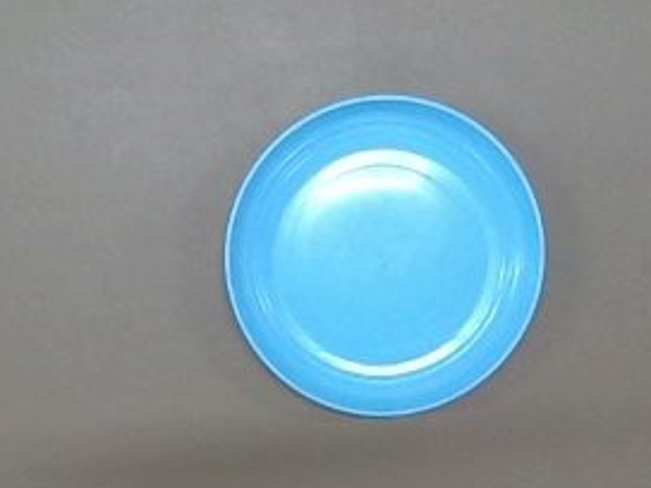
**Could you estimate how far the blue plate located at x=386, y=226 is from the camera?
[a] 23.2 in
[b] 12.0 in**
[a] 23.2 in

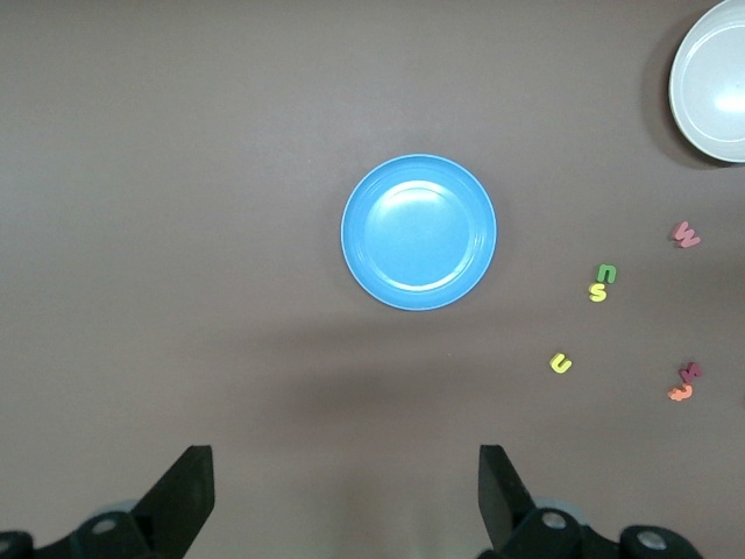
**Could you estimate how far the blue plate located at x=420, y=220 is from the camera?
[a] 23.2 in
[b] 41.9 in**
[a] 23.2 in

